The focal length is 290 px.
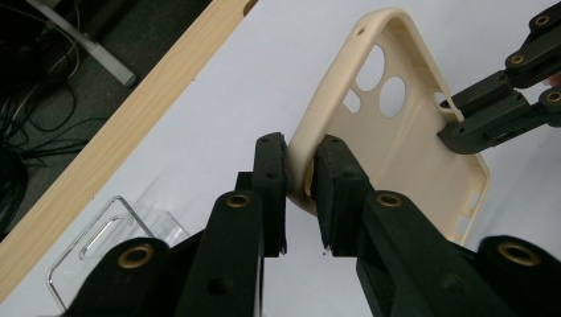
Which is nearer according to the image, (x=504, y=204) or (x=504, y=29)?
(x=504, y=204)

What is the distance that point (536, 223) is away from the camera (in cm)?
23.6

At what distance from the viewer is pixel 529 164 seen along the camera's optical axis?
251 mm

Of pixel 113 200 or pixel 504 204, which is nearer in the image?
pixel 504 204

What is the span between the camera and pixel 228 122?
34.5 centimetres

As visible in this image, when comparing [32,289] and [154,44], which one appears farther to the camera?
[154,44]

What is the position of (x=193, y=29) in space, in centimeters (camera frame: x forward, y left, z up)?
(43.9, 13.3, 19.8)

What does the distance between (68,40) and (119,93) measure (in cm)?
50.6

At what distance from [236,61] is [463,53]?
10.21 inches

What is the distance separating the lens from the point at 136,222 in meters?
0.332

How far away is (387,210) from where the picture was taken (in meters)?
0.071

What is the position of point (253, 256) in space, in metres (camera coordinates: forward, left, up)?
(0.057, 0.005, -0.020)

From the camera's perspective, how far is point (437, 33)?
311mm

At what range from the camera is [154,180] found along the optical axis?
346 millimetres

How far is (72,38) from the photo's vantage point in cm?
143.5

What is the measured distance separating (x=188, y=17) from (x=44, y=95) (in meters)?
0.808

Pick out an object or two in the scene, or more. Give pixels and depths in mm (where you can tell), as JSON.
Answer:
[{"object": "tray", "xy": [111, 231], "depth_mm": 338}, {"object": "case", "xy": [402, 152]}]
